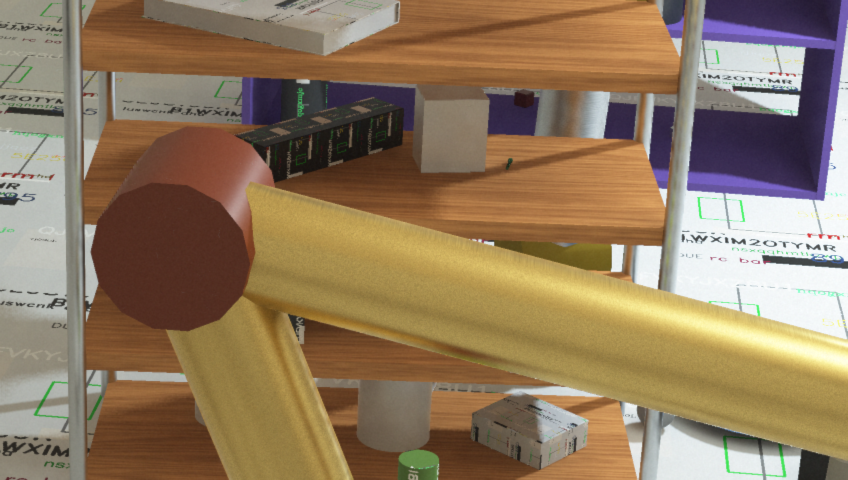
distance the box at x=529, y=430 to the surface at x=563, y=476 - 0.2 ft
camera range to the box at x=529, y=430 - 6.6 ft
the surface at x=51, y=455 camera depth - 6.6 ft
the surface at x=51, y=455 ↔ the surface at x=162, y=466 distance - 0.4 ft
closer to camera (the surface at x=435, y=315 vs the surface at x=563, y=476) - the surface at x=435, y=315
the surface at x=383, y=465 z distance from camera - 6.6 ft
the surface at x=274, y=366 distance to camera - 4.4 ft
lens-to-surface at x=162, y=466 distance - 6.5 ft
